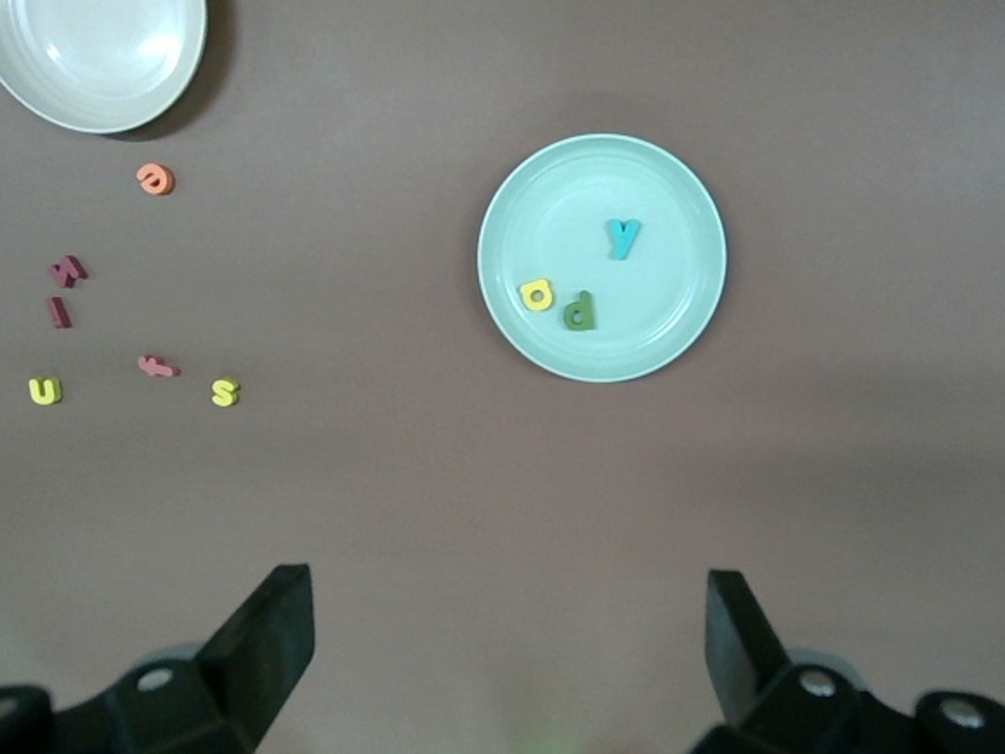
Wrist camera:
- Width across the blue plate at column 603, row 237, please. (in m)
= 0.198
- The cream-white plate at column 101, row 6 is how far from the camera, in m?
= 0.551
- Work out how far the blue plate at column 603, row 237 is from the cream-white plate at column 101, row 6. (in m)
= 0.458
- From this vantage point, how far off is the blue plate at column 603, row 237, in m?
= 0.557
